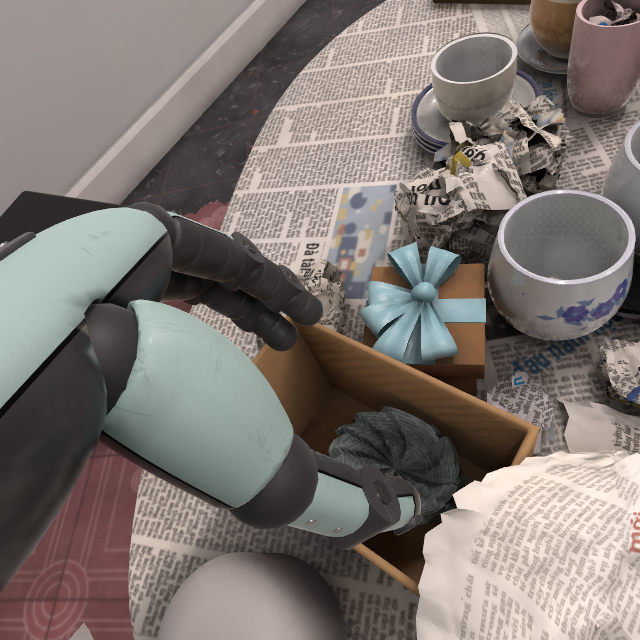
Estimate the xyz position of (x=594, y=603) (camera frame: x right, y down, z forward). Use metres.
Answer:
(0.087, 0.090, 0.158)

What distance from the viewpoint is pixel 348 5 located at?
1.354 metres

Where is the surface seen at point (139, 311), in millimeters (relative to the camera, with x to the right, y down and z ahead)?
(-28, -1, 78)

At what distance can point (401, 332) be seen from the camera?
242mm

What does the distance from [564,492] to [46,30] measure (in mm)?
1123

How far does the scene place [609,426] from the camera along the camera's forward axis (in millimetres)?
241

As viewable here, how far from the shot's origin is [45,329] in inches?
2.57

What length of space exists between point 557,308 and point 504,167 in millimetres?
93

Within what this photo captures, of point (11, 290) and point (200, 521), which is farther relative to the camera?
point (200, 521)

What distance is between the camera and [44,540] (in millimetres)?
742

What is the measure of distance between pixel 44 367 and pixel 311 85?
0.475 metres

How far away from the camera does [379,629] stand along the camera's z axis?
0.744 ft

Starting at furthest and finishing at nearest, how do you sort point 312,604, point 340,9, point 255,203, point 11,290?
point 340,9 > point 255,203 > point 312,604 > point 11,290

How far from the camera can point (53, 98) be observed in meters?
0.967

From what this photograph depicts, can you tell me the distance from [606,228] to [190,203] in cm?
95.3

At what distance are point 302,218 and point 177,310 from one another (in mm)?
309

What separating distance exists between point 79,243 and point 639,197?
25.7 centimetres

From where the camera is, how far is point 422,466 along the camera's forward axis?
8.92 inches

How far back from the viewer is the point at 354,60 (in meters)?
0.479

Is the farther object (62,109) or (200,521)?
(62,109)

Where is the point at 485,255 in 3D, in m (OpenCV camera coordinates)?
(0.102, -0.040, 0.305)

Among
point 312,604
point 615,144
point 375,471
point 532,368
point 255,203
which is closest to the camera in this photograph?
point 375,471

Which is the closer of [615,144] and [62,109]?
[615,144]
